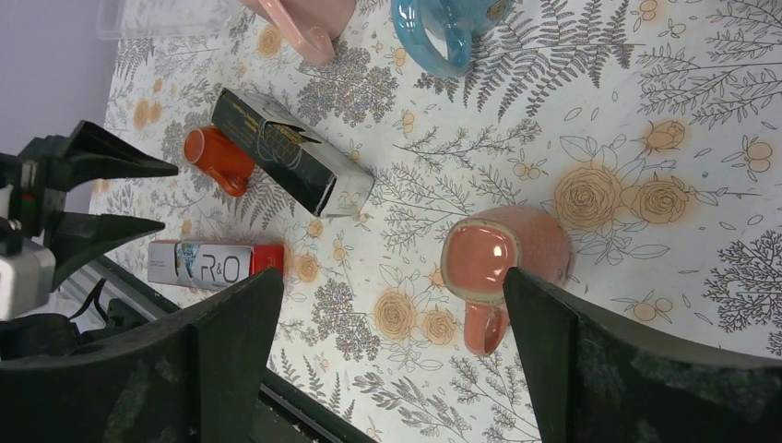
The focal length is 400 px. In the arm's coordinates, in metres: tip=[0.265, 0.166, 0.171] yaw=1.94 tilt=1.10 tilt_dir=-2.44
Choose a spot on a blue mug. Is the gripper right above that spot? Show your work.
Blue mug: pixel (457, 18)
Spot straight below the gripper: (466, 275)
Gap right in the picture ≈ -0.020 m
Gap up in the picture ≈ 0.179 m
Picture right, in the arm's axes = (cos(yaw), sin(yaw)) = (cos(1.94), sin(1.94)) = (-0.361, 0.933)
Picture up, in the arm's axes = (-sin(yaw), cos(yaw)) = (-0.933, -0.361)
Move = gap right × picture right + gap up × picture up = -0.020 × (-0.361, 0.933) + 0.179 × (-0.933, -0.361) = (-0.160, -0.083) m
New position = tip + move = (0.265, 0.166) + (-0.160, -0.083) = (0.105, 0.083) m
Distance to move = √((-0.160)² + (-0.083)²) = 0.180 m
Lined up (within 0.02 m)? 0.180 ≥ 0.02, so no
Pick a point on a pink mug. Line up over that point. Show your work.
Pink mug: pixel (311, 20)
Spot straight below the gripper: (466, 275)
Gap right in the picture ≈ -0.155 m
Gap up in the picture ≈ 0.225 m
Picture right, in the arm's axes = (cos(yaw), sin(yaw)) = (cos(1.94), sin(1.94)) = (-0.361, 0.933)
Picture up, in the arm's axes = (-sin(yaw), cos(yaw)) = (-0.933, -0.361)
Move = gap right × picture right + gap up × picture up = -0.155 × (-0.361, 0.933) + 0.225 × (-0.933, -0.361) = (-0.154, -0.226) m
New position = tip + move = (0.265, 0.166) + (-0.154, -0.226) = (0.111, -0.060) m
Distance to move = √((-0.154)² + (-0.226)²) = 0.273 m
Lined up before the move (within 0.02 m)? 0.273 ≥ 0.02, so no
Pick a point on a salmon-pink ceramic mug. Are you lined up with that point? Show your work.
Salmon-pink ceramic mug: pixel (506, 237)
Spot straight below the gripper: (466, 275)
Gap right in the picture ≈ 0.022 m
Gap up in the picture ≈ 0.018 m
Picture right, in the arm's axes = (cos(yaw), sin(yaw)) = (cos(1.94), sin(1.94)) = (-0.361, 0.933)
Picture up, in the arm's axes = (-sin(yaw), cos(yaw)) = (-0.933, -0.361)
Move = gap right × picture right + gap up × picture up = 0.022 × (-0.361, 0.933) + 0.018 × (-0.933, -0.361) = (-0.025, 0.014) m
New position = tip + move = (0.265, 0.166) + (-0.025, 0.014) = (0.240, 0.180) m
Distance to move = √((-0.025)² + 0.014²) = 0.029 m
Lined up (within 0.02 m)? 0.029 ≥ 0.02, so no
